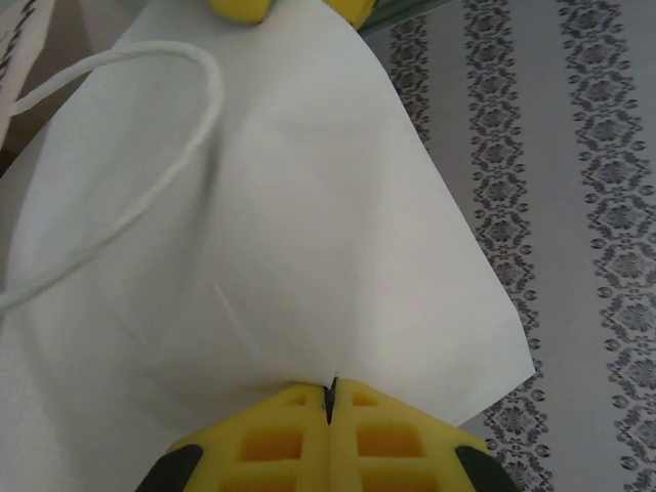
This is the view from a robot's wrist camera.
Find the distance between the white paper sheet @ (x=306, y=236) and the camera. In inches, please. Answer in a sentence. The distance from the camera to the white paper sheet @ (x=306, y=236) is 4.1 in.
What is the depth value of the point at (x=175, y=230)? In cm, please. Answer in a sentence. The range from the camera to the point at (x=175, y=230) is 10.9 cm.
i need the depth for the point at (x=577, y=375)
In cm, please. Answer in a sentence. The estimated depth of the point at (x=577, y=375) from the camera is 46.5 cm.
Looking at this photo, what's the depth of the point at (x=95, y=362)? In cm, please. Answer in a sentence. Along the camera's viewing axis, the point at (x=95, y=362) is 11.6 cm out.
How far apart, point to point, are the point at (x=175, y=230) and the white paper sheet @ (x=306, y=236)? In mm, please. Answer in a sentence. The actual distance between the point at (x=175, y=230) and the white paper sheet @ (x=306, y=236) is close to 36 mm.
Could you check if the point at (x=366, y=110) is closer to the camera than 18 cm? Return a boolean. true
